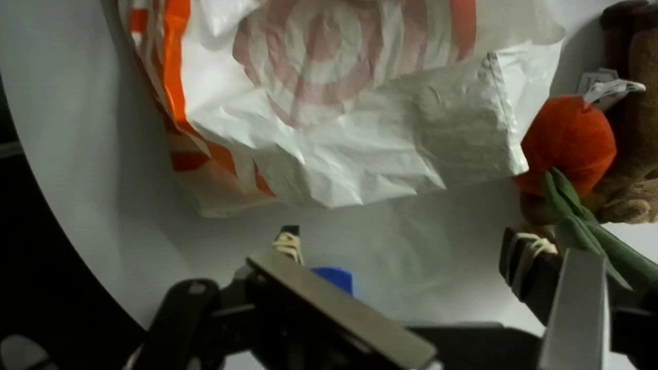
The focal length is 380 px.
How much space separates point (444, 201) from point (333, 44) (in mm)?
204

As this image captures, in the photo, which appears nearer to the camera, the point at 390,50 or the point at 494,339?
the point at 494,339

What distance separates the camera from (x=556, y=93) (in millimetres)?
347

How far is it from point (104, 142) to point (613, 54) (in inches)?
23.37

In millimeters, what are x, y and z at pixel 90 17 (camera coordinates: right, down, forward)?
(-295, -209, 465)

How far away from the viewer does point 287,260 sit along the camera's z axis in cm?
12.3

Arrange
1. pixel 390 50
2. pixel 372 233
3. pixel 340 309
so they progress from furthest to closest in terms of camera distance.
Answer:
1. pixel 372 233
2. pixel 390 50
3. pixel 340 309

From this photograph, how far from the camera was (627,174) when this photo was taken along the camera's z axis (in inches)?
13.33

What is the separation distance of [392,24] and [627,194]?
267mm

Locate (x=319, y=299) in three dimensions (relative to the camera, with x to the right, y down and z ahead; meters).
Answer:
(-0.003, 0.028, 0.092)

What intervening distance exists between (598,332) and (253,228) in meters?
0.439

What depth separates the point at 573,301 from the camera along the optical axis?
97mm

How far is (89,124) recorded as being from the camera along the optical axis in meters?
0.521

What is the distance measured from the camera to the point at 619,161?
340 mm

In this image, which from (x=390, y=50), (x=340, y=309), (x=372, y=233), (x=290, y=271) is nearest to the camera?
(x=340, y=309)

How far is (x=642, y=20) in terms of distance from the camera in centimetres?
29.9

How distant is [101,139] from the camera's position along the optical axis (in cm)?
52.4

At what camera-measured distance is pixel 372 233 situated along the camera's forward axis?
1.455ft

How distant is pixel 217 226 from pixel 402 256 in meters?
0.249

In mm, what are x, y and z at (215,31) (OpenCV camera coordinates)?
(-98, -133, 323)

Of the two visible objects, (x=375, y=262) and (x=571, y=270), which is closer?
(x=571, y=270)

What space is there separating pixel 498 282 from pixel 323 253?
0.204 meters

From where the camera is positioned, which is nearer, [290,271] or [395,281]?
[290,271]
